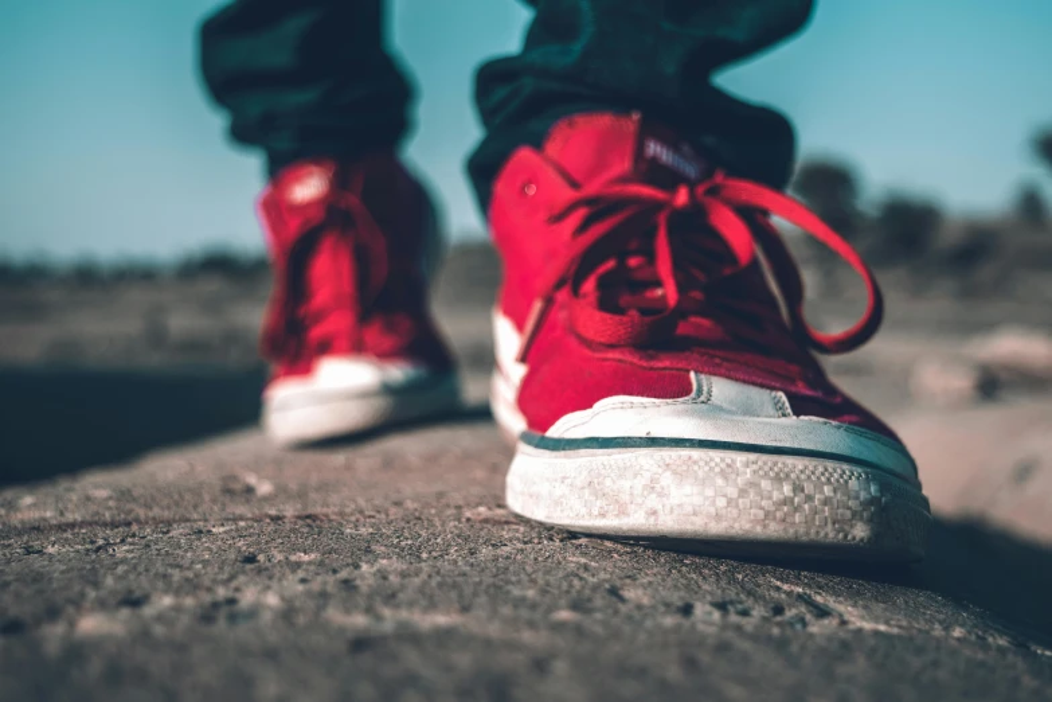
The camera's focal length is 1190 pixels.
Find the true width of the red canvas shoe at (x=679, y=361). Use inches. Format: JSON
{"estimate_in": 4.6}
Work out how far the shoe tongue at (x=624, y=151) is from the camera's viewpoint. Use inches. Format: JSON
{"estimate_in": 14.4}
